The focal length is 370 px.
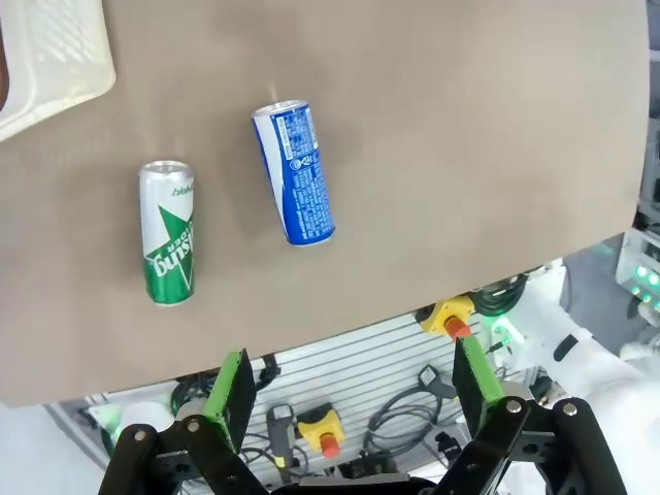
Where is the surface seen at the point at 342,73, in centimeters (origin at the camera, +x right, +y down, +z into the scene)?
(1.1, -17.6, 33.8)

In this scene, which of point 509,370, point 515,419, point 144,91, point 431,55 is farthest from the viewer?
point 509,370

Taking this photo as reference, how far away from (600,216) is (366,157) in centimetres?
45.5

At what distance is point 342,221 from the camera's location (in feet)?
1.350

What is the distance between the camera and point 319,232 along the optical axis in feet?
1.161

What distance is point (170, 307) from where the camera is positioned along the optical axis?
0.404 meters

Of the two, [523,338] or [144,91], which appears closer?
[144,91]

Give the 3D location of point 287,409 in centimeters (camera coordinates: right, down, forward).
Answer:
(-8.7, 31.0, 69.4)

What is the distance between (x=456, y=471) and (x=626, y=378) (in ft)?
2.105

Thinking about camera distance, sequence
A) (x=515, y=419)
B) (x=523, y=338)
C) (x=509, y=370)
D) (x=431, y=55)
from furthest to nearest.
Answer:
1. (x=509, y=370)
2. (x=523, y=338)
3. (x=431, y=55)
4. (x=515, y=419)

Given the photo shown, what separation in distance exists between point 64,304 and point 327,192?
337 mm

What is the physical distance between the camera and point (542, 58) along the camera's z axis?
0.376 m

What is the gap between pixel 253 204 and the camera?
37.7 centimetres

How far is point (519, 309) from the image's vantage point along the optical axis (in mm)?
705

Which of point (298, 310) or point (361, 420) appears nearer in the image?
point (298, 310)

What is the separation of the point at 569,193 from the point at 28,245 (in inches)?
28.61

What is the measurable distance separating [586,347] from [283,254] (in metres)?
0.574

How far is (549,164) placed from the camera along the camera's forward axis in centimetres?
45.0

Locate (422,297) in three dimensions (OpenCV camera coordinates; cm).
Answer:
(12.3, 5.9, 49.3)

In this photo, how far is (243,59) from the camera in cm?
30.9

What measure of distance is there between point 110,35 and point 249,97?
15.3cm

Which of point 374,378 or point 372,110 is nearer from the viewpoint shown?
point 372,110

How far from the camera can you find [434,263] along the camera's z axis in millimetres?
472
